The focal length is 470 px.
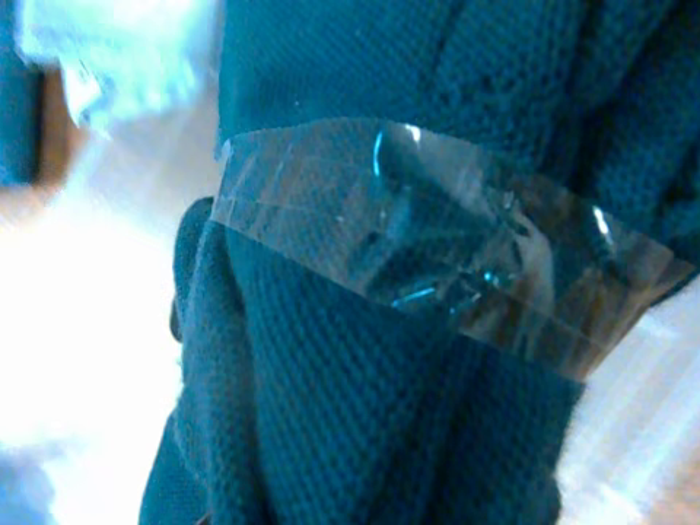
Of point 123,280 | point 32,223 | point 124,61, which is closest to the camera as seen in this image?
point 124,61

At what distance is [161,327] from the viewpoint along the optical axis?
0.375m

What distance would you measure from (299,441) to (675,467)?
0.282 m

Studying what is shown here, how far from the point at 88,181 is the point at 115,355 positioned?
0.156m

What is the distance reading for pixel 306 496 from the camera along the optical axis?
62 mm

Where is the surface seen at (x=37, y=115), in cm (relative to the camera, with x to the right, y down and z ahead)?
(-29.2, -13.7, 43.2)

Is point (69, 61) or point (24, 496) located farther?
point (24, 496)

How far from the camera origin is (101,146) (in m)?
0.414

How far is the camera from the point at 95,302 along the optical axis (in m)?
0.400

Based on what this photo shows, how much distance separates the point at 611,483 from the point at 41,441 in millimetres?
437

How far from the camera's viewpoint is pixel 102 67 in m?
0.363

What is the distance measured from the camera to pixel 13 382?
0.421m

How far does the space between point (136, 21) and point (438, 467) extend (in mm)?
405

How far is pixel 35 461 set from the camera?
0.402 m

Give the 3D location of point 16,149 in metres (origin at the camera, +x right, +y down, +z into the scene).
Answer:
(-0.296, -0.100, 0.412)

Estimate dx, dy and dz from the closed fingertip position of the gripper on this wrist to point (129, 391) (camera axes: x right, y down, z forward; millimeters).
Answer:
(-177, 70, 284)

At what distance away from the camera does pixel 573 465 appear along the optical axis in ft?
0.894

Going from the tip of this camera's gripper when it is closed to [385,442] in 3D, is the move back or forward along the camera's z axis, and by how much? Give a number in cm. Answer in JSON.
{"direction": "back", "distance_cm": 3.6}

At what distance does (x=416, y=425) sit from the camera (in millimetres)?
61

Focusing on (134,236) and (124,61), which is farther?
(134,236)

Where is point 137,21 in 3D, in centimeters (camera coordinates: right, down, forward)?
(-16.3, -18.6, 35.8)

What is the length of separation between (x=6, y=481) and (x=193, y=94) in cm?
37.1

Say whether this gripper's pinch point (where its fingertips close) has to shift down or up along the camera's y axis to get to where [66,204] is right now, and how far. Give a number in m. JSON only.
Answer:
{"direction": "up", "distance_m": 0.087}

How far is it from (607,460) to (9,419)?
0.476 meters

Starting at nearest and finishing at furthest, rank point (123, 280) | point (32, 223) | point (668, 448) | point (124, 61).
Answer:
point (668, 448), point (124, 61), point (123, 280), point (32, 223)

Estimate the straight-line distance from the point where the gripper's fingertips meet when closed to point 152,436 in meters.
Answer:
0.328
